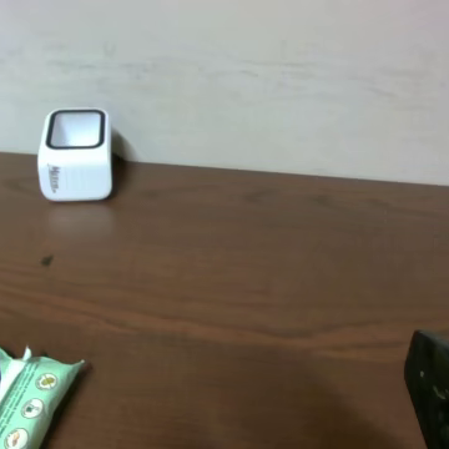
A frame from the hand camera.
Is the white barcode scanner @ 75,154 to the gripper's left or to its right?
left
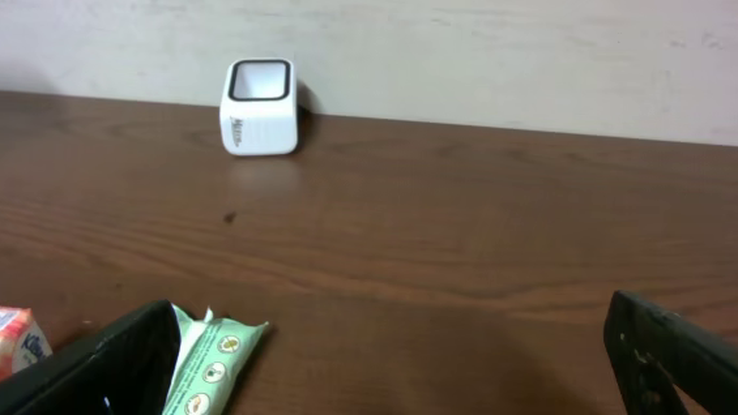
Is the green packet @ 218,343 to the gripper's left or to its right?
left
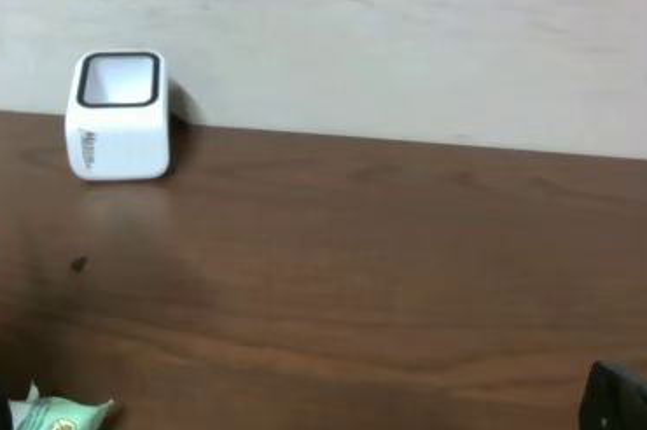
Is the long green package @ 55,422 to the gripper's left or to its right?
left
